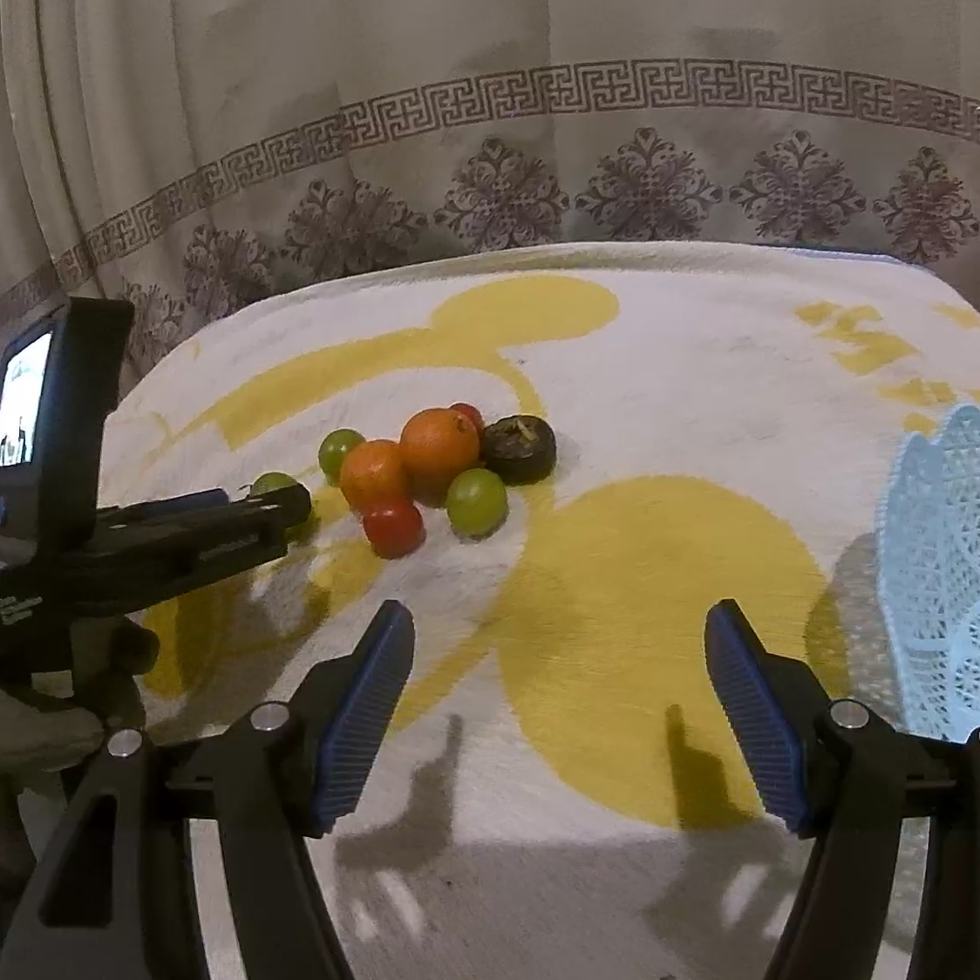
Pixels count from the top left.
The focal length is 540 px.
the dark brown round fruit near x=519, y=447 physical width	3.7 cm.
